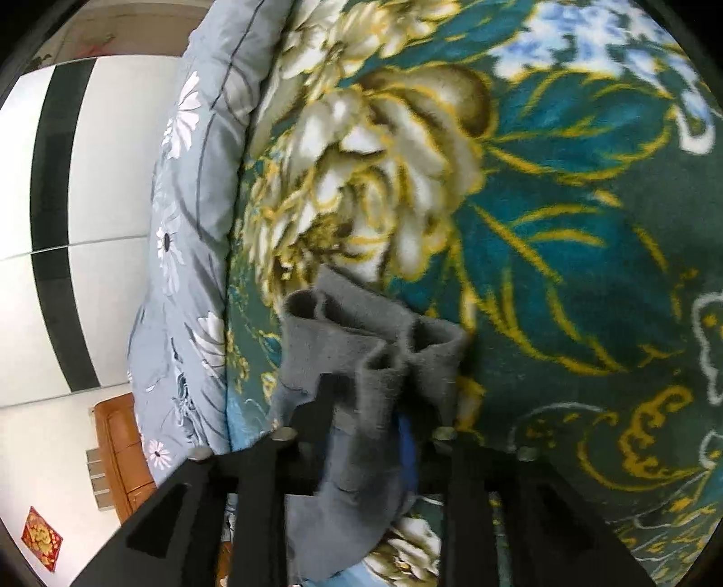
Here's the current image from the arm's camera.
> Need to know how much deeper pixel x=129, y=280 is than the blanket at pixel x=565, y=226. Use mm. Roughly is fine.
1161
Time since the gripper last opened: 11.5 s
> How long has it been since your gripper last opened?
11.5 seconds
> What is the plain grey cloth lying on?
The plain grey cloth is on the dark green floral blanket.
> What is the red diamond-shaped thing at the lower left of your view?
It is a red and gold decoration on the white surface.
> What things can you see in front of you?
I can see a grey cloth, a green floral blanket, light grey-blue fabric with white daisies, a white wall with black stripes, and a red decoration.
